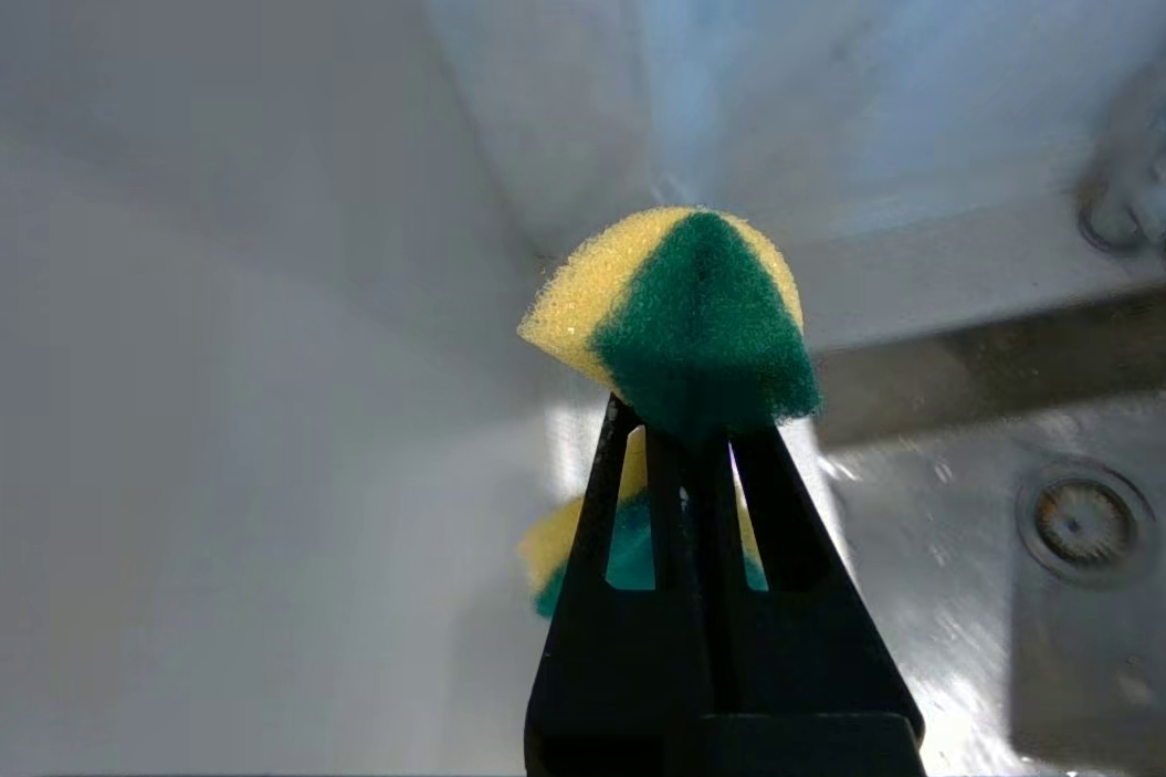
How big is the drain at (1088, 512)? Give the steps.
True span ≈ 11.6 cm
Endpoints: (1078, 583), (1095, 464)
Span in the image = √((1095 - 1078)² + (583 - 464)²) = 120 px
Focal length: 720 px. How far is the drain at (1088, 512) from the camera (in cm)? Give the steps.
Depth = focal length × true span / span in the image = 720 × 11.6 / 120 = 69.6 cm
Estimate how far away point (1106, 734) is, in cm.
58.5
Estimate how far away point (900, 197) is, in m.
0.55
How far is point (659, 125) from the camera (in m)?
0.47
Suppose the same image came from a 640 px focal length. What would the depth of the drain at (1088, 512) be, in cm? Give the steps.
Depth = focal length × true span / span in the image = 640 × 11.6 / 120 = 61.9 cm
